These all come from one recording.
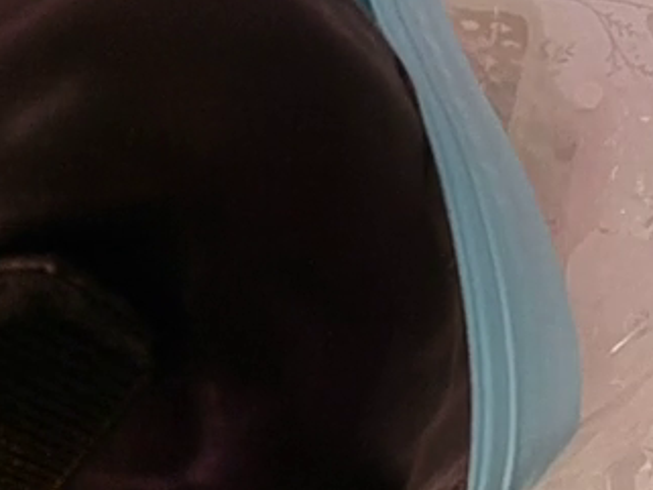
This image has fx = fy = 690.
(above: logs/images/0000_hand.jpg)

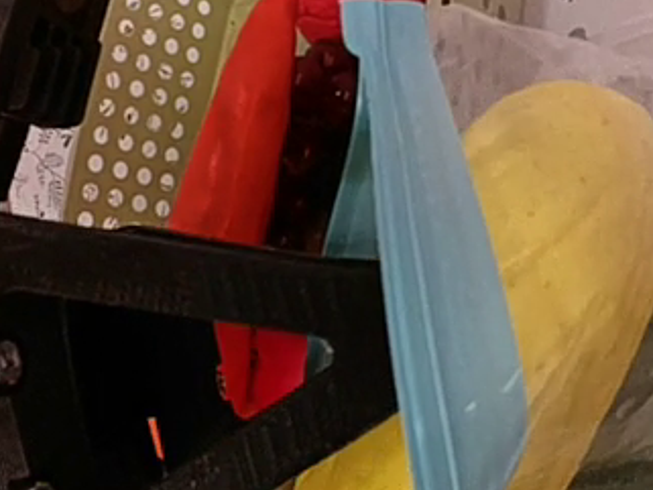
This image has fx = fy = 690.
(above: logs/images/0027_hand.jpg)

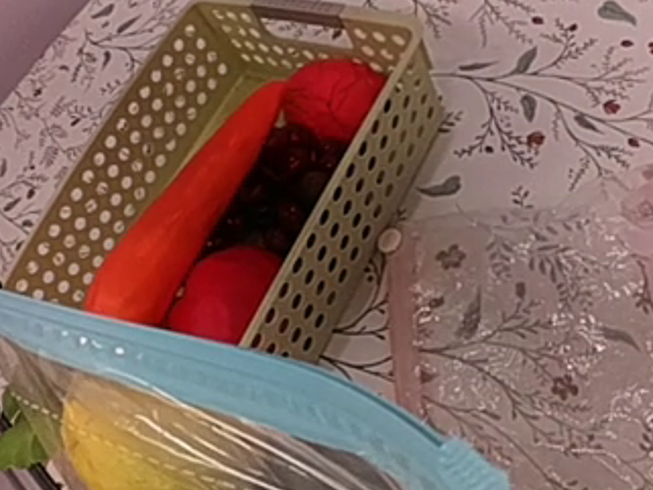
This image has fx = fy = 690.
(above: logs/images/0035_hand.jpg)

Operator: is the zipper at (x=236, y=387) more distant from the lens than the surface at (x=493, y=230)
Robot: No
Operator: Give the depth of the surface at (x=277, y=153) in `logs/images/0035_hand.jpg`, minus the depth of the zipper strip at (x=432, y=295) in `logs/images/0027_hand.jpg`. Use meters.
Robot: 0.316 metres
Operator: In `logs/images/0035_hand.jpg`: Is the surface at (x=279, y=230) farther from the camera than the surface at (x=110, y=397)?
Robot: Yes
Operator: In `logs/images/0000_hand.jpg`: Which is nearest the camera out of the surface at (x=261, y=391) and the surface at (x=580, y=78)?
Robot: The surface at (x=261, y=391)
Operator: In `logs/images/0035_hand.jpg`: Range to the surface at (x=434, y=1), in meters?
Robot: 0.511 metres
